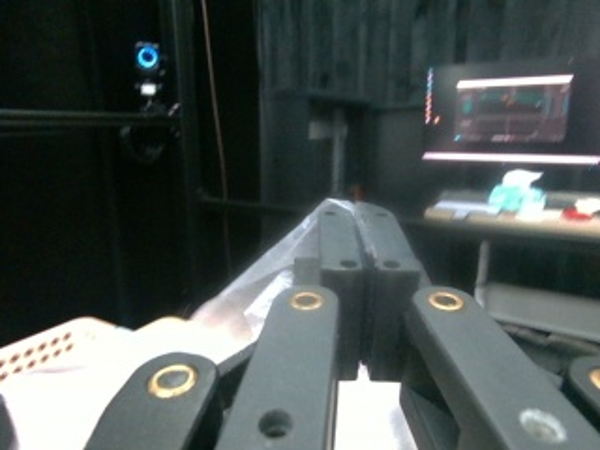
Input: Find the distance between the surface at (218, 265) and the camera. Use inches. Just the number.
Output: 61.9
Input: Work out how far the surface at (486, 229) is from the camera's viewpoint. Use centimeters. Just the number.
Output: 100.4
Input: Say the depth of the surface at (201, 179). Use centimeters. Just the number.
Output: 150.0
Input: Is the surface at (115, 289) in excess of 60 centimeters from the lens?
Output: Yes
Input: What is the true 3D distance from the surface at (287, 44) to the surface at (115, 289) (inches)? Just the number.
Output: 57.7
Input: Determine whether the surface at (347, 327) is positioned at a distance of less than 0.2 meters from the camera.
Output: Yes
